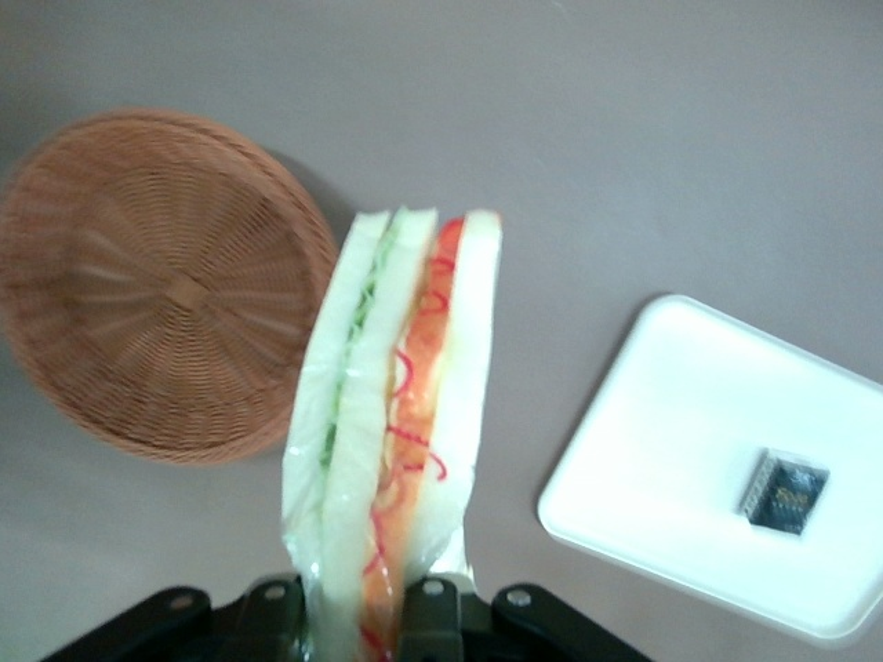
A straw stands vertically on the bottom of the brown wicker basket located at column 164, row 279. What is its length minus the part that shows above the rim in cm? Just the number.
4.1
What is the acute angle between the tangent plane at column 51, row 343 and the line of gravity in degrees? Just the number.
36
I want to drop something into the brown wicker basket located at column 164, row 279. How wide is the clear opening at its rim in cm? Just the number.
27.2
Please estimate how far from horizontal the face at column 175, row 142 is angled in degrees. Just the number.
62
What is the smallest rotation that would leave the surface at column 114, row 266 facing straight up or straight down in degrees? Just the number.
1
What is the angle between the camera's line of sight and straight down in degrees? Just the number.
14
